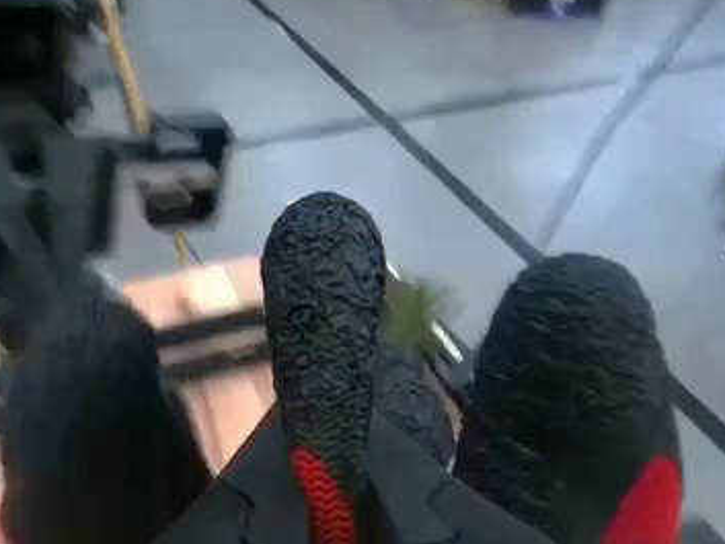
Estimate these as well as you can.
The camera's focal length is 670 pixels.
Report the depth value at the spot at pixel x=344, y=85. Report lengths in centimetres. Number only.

341

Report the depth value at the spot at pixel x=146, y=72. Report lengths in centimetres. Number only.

348

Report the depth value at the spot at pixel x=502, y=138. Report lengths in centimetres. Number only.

301

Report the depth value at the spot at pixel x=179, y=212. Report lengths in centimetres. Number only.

31

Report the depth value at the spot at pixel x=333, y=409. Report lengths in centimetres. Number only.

8

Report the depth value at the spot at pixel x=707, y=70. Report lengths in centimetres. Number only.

364

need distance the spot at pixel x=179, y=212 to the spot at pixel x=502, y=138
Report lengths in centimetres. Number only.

284

